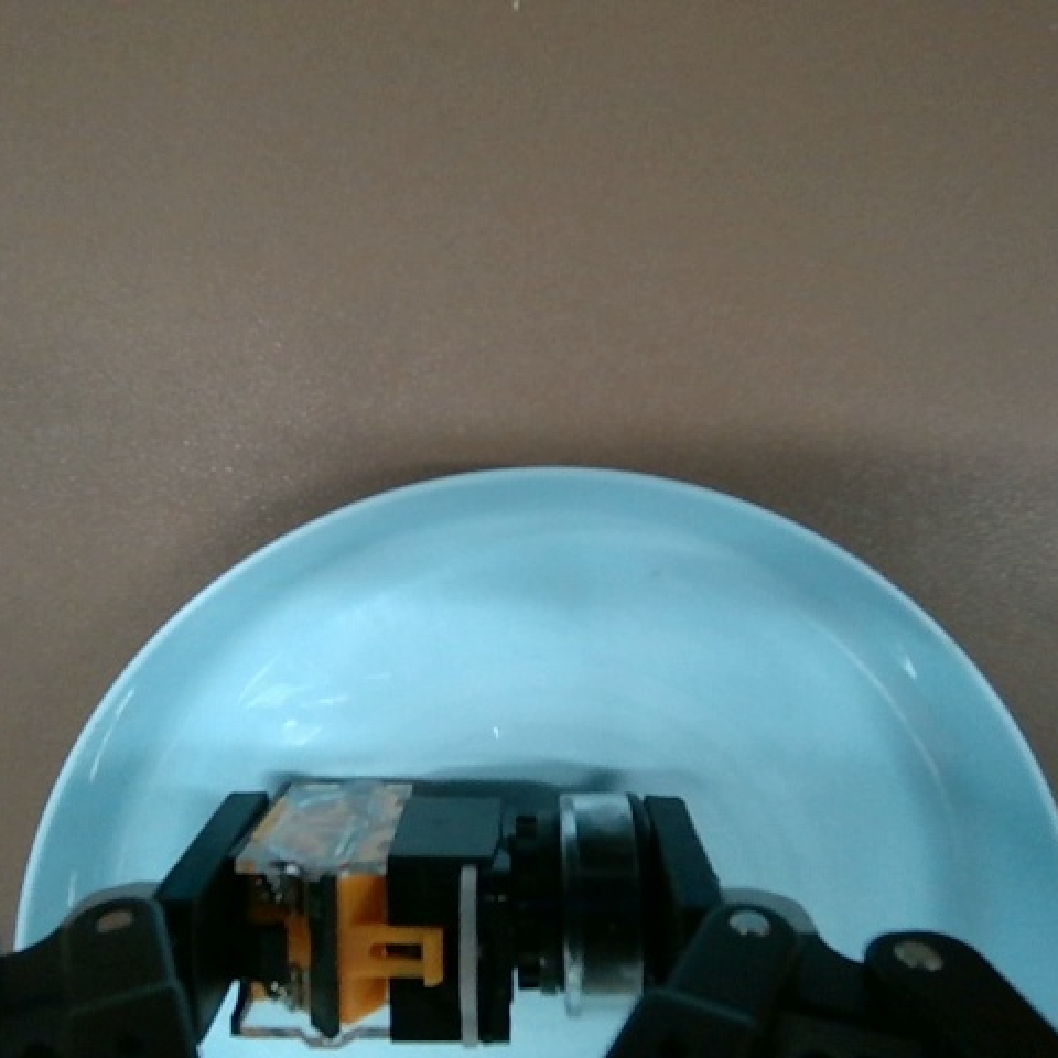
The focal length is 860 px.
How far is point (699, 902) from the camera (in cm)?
12.1
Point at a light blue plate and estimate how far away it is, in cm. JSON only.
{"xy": [611, 629], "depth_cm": 15.4}
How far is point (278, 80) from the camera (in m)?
0.158
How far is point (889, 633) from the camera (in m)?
0.148
